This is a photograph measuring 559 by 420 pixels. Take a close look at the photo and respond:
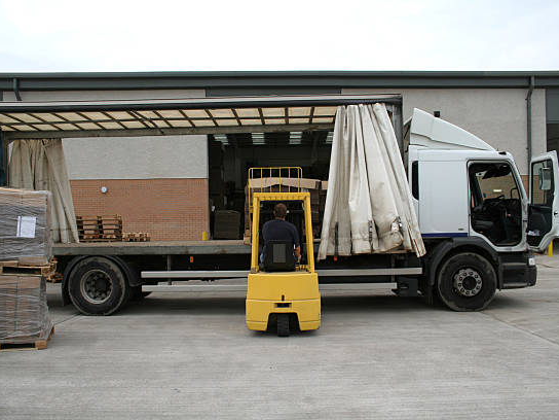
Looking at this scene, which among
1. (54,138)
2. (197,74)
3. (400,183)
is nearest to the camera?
(400,183)

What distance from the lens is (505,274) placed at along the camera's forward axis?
25.7ft

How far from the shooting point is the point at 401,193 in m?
7.33

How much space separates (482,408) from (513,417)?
0.25 metres

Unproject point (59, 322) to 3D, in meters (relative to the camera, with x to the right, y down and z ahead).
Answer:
(-3.59, 1.83, 7.47)

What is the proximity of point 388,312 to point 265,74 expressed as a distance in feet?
37.6

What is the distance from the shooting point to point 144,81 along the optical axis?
1717 centimetres

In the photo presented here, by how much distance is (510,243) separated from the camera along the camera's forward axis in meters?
7.94

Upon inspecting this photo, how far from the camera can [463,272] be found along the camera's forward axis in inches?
305

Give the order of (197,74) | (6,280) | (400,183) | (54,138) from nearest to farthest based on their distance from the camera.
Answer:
(6,280), (400,183), (54,138), (197,74)

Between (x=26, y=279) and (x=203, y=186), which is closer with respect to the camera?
(x=26, y=279)

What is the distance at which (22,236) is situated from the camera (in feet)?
19.4

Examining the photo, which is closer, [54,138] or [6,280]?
[6,280]

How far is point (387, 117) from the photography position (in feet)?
24.7

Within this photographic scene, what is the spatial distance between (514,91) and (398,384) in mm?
16706

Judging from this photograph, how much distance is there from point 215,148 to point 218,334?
12.2 meters

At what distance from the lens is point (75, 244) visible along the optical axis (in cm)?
817

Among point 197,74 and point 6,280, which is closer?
point 6,280

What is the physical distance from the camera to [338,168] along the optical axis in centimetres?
761

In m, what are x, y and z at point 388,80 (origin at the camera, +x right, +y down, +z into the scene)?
(4.17, -4.91, 17.44)

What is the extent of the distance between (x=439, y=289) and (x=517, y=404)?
12.5 ft

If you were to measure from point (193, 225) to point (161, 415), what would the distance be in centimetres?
1373

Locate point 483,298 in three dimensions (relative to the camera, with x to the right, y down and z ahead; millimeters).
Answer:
(3474, 1496, 7801)
